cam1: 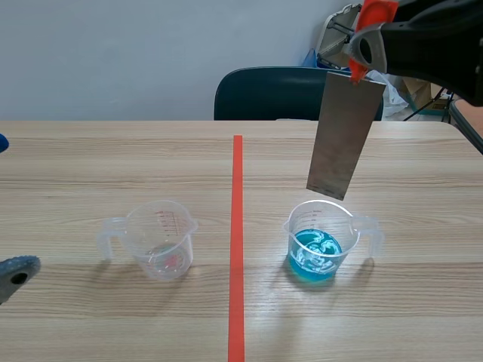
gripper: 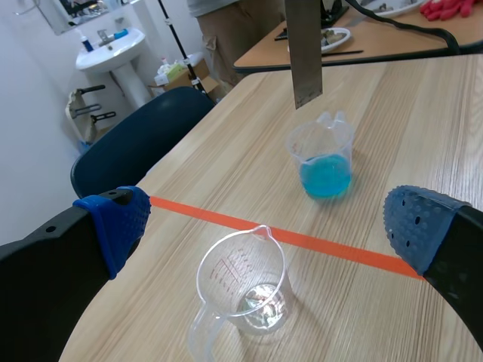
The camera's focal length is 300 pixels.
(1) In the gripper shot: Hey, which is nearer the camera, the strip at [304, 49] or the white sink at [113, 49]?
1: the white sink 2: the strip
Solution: 2
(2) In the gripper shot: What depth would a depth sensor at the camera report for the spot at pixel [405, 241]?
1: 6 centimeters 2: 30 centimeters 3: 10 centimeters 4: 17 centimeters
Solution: 3
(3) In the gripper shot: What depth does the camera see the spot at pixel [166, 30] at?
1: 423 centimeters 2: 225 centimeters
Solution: 2
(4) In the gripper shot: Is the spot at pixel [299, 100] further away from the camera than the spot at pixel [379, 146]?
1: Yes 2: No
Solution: 2
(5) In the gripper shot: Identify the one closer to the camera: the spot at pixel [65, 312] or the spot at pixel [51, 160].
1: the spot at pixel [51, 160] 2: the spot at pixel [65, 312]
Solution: 2
